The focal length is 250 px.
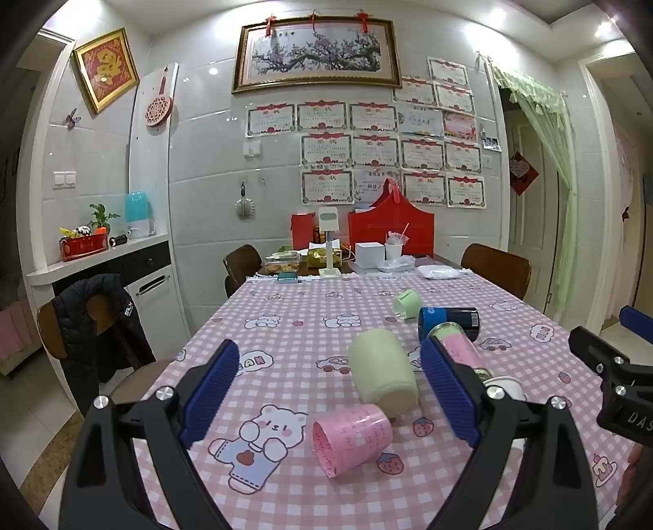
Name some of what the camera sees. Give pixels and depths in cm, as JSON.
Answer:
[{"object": "cream cup", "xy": [384, 375], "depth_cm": 25.7}, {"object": "counter", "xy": [286, 338], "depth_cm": 46.7}, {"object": "pink cup", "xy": [352, 441], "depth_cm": 18.5}]

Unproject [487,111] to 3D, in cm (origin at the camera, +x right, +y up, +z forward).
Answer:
(102.5, 104.9, 113.0)

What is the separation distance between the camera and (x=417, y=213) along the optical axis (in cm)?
111.2

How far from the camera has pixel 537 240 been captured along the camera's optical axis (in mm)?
1691

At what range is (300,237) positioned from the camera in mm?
1186

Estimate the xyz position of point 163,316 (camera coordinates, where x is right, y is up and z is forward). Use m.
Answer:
(-0.964, -0.251, 1.220)

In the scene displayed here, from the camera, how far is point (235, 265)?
34.76 inches

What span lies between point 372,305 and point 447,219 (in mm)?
1002

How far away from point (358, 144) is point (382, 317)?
1.036 m

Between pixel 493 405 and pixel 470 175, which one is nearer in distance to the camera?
pixel 493 405

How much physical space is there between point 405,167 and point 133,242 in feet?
4.986

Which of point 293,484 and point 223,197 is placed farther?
point 223,197

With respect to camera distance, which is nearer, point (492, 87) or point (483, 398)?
point (483, 398)

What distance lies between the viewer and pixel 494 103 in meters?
1.104

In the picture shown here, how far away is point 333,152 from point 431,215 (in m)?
0.599

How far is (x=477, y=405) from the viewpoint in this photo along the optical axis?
0.064m

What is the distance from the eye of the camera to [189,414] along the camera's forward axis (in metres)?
0.063

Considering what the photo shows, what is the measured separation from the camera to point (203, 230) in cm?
132.8
